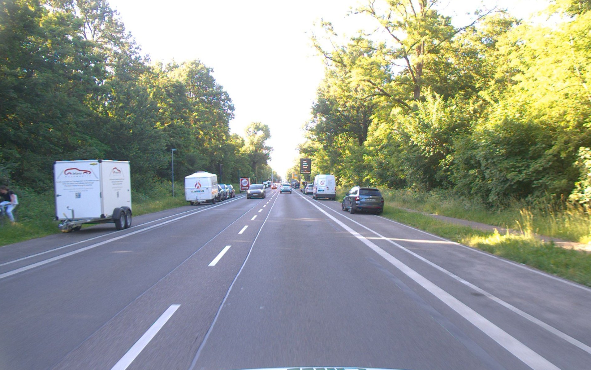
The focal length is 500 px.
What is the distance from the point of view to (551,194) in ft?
65.2

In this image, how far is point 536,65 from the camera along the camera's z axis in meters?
19.6

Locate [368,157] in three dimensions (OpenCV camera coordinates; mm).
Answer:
(8537, -3095, 58324)

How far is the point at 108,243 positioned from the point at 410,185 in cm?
3209

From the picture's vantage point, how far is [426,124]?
114 ft

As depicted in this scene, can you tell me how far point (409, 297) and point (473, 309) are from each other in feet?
2.85

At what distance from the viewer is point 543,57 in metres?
18.4

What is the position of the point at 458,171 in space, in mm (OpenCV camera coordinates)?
(8889, -707, 27229)

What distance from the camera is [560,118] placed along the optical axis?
2170 centimetres

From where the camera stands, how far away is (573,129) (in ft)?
70.1

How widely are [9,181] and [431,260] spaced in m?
19.6

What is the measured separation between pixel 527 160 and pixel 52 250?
714 inches

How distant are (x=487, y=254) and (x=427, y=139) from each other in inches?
859

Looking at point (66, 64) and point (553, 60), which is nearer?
point (553, 60)

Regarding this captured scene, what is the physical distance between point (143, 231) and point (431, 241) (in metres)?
9.36

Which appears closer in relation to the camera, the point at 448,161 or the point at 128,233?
the point at 128,233

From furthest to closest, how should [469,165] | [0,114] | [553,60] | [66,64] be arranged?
[66,64], [0,114], [469,165], [553,60]

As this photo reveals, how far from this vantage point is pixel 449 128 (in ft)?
108

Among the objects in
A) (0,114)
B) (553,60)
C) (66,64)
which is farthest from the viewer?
(66,64)

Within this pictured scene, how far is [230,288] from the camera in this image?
731 centimetres

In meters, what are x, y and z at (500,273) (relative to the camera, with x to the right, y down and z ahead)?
(3.71, 1.52, 9.01)

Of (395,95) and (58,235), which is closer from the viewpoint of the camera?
(58,235)

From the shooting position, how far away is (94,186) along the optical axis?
16.6 m
